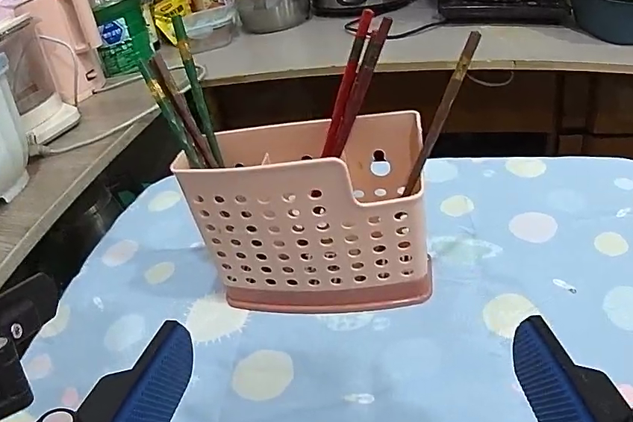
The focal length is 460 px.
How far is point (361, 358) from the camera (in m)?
0.34
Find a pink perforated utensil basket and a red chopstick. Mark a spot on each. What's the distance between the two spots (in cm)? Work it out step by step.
Pink perforated utensil basket: pixel (298, 230), depth ≈ 34.4 cm
Red chopstick: pixel (365, 18), depth ≈ 31.4 cm
Gap across the image ≈ 16.1 cm
Depth gap = 34.4 - 31.4 = 3.0 cm
Total distance = sqrt(gap across the image^2 + depth gap^2) = sqrt(16.1^2 + 3.0^2) = 16.4 cm
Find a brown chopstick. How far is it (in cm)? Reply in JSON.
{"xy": [472, 38], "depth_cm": 31.2}
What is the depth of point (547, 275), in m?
0.38
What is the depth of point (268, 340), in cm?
36.9
